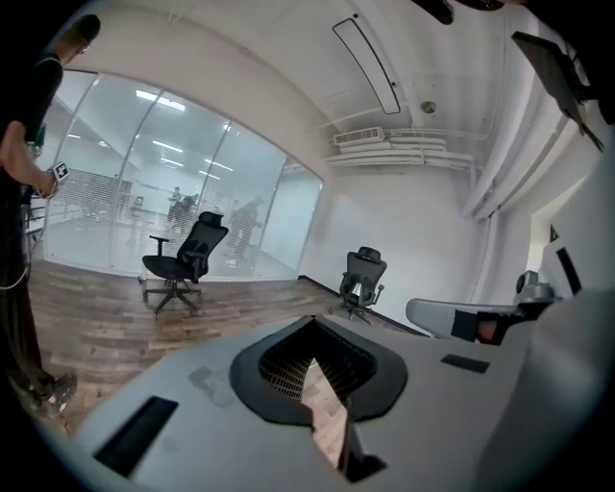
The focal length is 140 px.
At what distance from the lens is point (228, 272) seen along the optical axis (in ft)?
7.10

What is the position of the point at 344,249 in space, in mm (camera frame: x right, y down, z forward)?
(720, 71, 2918)

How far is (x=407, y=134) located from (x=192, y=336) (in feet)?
12.67

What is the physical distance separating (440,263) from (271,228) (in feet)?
9.52

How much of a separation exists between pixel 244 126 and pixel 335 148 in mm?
2071

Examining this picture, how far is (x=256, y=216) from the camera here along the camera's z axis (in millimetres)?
2269

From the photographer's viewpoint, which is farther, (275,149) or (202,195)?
(275,149)

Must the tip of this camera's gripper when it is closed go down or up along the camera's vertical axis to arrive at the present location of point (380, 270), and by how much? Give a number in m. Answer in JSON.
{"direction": "down", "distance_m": 0.252}

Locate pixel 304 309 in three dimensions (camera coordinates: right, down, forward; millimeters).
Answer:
(-76, 935, 2011)

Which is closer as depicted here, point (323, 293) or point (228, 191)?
point (228, 191)

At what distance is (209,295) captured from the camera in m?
1.60

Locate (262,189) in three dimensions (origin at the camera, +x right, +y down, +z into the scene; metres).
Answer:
(-0.757, -0.916, 2.216)

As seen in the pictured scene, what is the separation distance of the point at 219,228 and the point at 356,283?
1880 mm

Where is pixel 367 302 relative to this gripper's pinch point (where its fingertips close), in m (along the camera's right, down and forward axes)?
(0.752, 0.685, 1.643)

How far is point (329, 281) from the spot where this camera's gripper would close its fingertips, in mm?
3037

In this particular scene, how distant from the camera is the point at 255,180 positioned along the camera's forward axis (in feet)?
6.83

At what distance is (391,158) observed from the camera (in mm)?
2093

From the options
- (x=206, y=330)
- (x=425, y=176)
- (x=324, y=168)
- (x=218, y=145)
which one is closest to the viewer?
(x=206, y=330)

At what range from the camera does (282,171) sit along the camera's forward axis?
2.36 meters

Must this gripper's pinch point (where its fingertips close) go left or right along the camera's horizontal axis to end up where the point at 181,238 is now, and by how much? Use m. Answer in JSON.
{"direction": "left", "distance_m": 1.708}

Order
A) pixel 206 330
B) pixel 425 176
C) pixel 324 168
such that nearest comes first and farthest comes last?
pixel 206 330 → pixel 425 176 → pixel 324 168

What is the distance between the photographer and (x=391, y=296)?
7.347 ft

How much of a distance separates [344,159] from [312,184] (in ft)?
2.80

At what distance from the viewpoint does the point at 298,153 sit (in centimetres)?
244.8

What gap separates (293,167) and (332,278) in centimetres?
233.0

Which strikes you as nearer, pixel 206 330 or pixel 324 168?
pixel 206 330

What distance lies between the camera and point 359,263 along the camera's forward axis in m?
1.83
